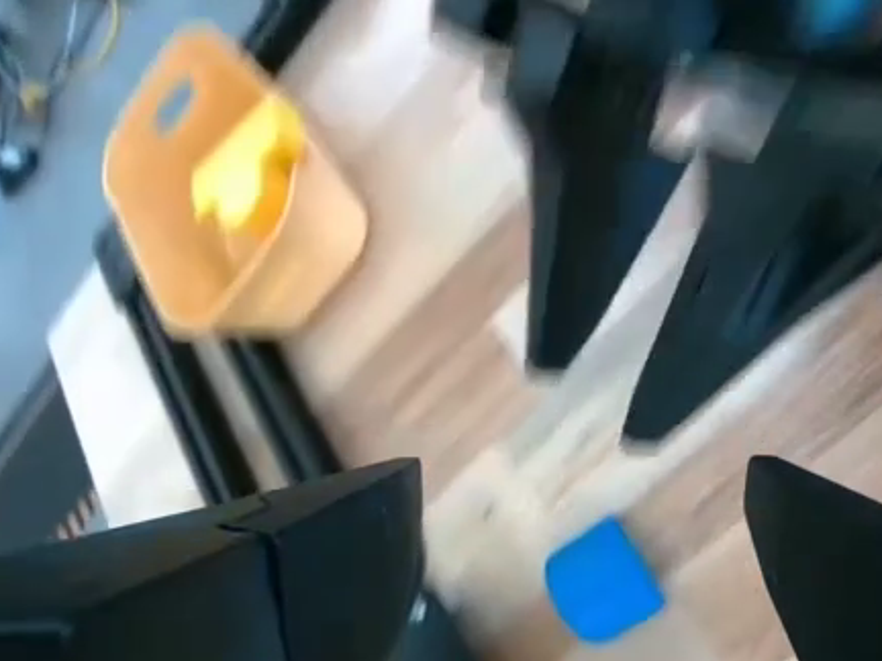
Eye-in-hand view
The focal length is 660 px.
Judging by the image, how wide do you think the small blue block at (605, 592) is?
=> 38 millimeters
